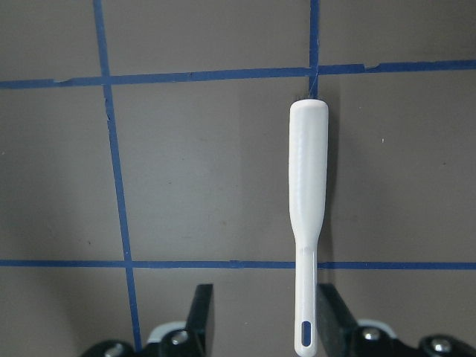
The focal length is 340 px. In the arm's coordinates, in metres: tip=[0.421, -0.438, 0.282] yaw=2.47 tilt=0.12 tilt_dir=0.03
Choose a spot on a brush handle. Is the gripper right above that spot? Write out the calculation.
Brush handle: at (309, 113)
Spot straight below the gripper: (269, 189)
Offset right in the picture ~ 0.040 m
Offset up in the picture ~ 0.089 m
Picture right, in the arm's axes = (cos(yaw), sin(yaw)) = (cos(2.47), sin(2.47)) = (-0.783, 0.622)
Picture up, in the arm's axes = (-sin(yaw), cos(yaw)) = (-0.622, -0.783)
Move = offset right * picture right + offset up * picture up = 0.040 * (-0.783, 0.622) + 0.089 * (-0.622, -0.783) = (-0.087, -0.045) m
Goal = tip + move = (0.421, -0.438) + (-0.087, -0.045) = (0.334, -0.483) m
Length of the move = sqrt((-0.087)**2 + (-0.045)**2) = 0.098 m
Lined up (within 0.02 m)? 0.098 >= 0.02, so no
